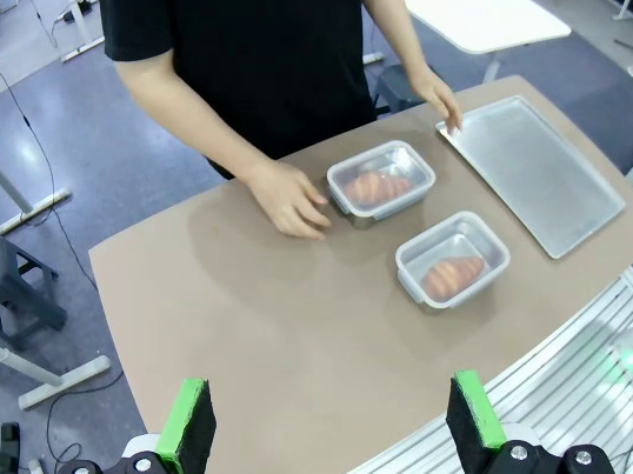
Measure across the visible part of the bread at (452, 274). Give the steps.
Actual size ≈ 6.8 cm
Edge pixels: (442, 258), (463, 290)
Size in the image = sqrt((463 - 442)^2 + (290 - 258)^2) = 38 px
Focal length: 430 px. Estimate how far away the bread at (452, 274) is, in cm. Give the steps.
Distance = focal length * actual size / size in the image = 430 * 6.8 / 38 = 76.9 cm
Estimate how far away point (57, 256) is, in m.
1.781
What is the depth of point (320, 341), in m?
0.700
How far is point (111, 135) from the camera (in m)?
2.124
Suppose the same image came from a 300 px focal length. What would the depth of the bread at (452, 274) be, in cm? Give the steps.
Distance = focal length * actual size / size in the image = 300 * 6.8 / 38 = 53.7 cm
